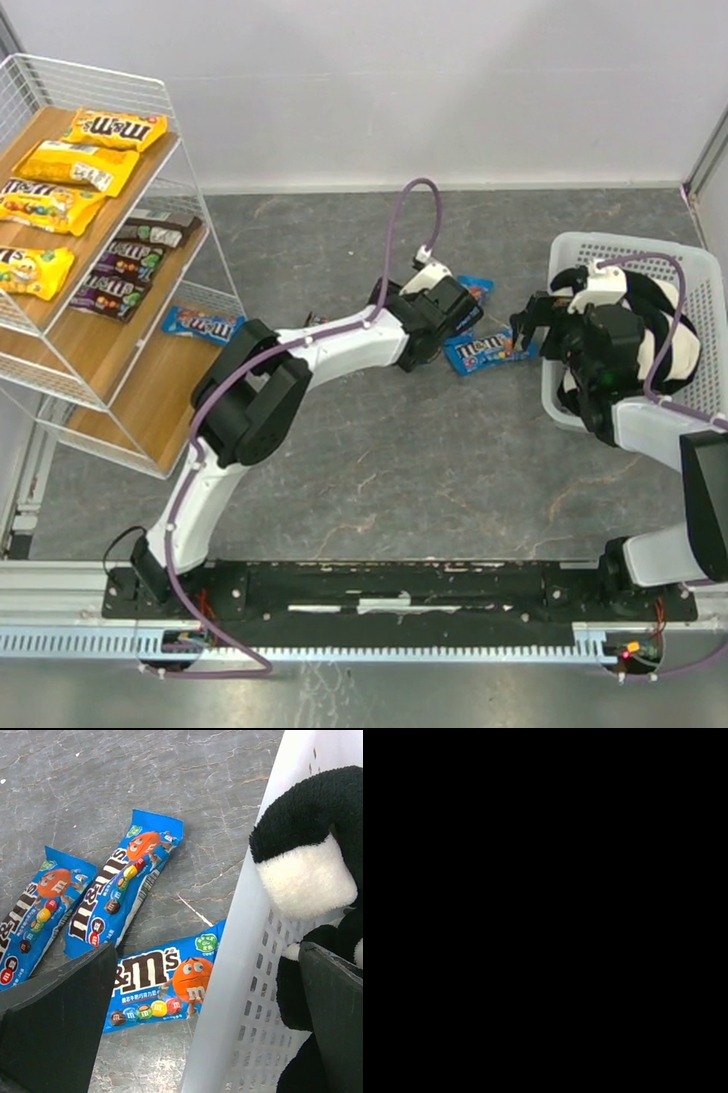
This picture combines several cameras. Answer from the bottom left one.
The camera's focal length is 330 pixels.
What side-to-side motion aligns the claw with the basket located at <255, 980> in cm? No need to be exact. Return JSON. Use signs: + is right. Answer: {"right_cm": 2}
